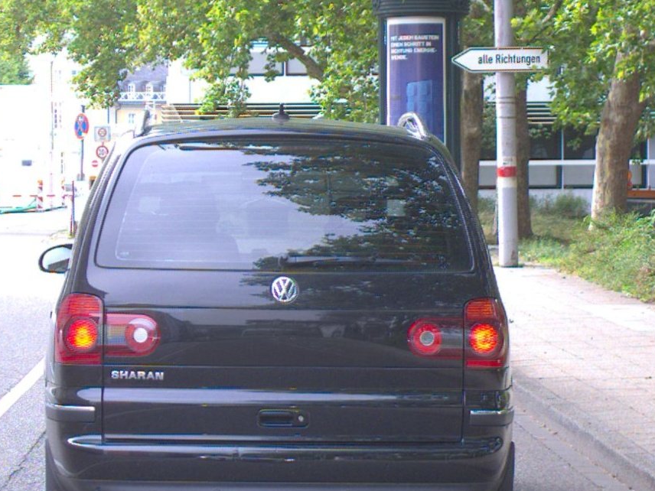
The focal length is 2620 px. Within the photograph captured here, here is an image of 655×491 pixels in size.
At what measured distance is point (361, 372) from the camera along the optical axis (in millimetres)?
8982

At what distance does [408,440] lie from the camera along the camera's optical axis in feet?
29.1

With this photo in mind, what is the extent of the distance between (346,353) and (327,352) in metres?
0.07

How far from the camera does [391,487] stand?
28.9 feet

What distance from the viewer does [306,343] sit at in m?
8.93

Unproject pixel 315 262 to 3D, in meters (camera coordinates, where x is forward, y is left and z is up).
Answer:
(8.86, 0.04, -0.06)

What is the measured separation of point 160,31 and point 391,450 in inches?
2194

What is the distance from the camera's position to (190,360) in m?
8.92

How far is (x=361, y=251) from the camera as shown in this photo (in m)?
9.00

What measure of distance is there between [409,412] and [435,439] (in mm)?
177

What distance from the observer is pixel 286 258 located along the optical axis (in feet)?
29.0

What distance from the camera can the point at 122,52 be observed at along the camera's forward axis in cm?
6482

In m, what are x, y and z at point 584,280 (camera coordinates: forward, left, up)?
(33.56, -3.27, -0.44)

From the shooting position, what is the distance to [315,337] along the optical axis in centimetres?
888

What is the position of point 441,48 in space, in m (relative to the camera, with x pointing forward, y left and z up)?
(44.91, -1.96, 3.35)
